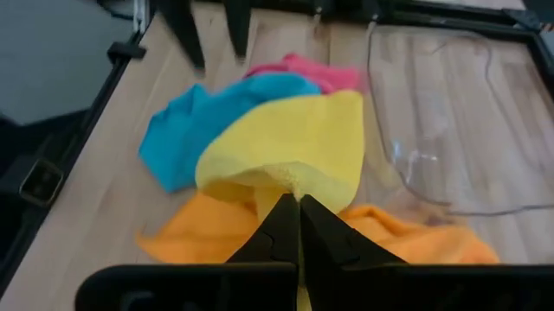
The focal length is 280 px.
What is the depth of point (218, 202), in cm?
34.6
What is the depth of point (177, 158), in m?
0.359
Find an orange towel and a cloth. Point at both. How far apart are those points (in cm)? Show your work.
Orange towel: pixel (212, 225), depth ~ 33.4 cm
Cloth: pixel (199, 115), depth ~ 36.8 cm
Offset across the image ~ 13.9 cm
Depth offset = 36.8 - 33.4 = 3.4 cm
Distance = sqrt(offset across the image**2 + depth offset**2) = sqrt(13.9**2 + 3.4**2) = 14.3 cm
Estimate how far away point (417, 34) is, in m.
0.549
